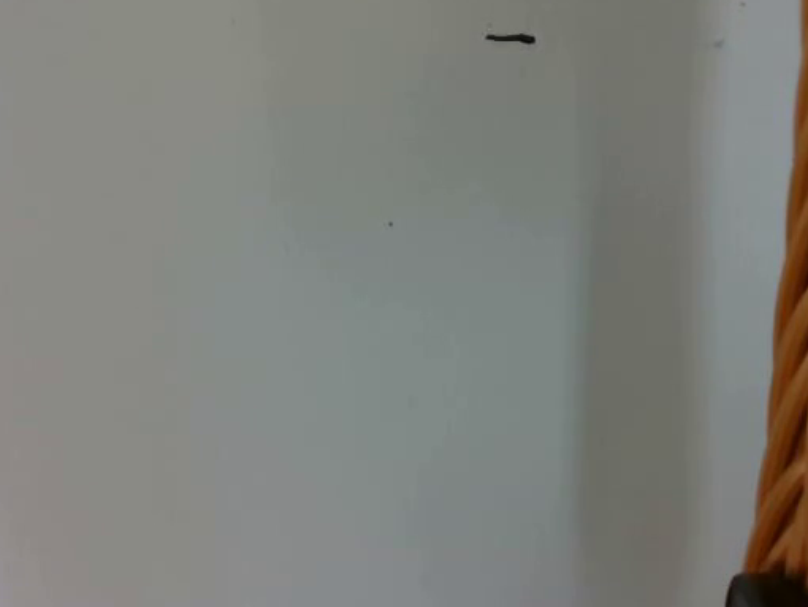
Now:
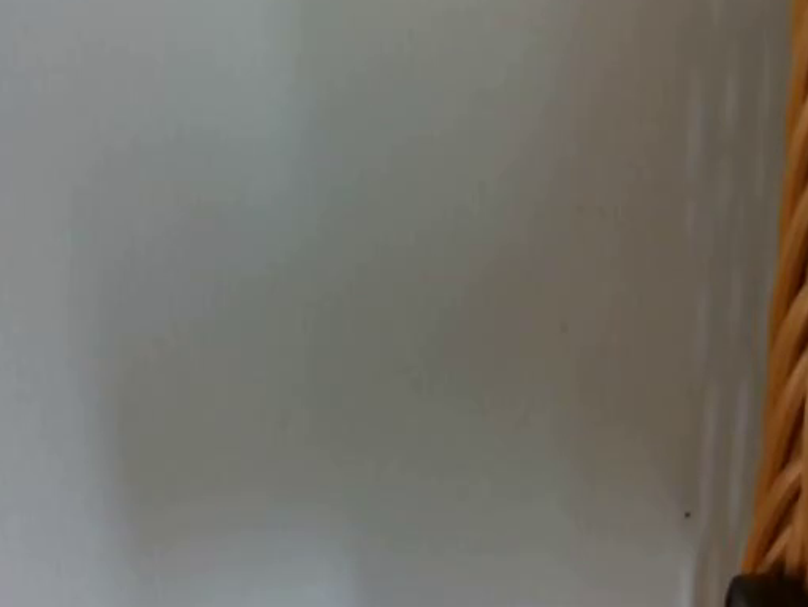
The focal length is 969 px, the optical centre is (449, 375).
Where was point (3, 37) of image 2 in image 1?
out of view
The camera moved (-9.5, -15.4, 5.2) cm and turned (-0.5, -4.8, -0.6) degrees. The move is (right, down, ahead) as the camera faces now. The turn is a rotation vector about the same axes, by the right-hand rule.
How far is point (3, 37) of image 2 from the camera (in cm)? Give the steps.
Match in image 1: out of view, so can't triangulate
Estimated depth ≈ 9.7 cm
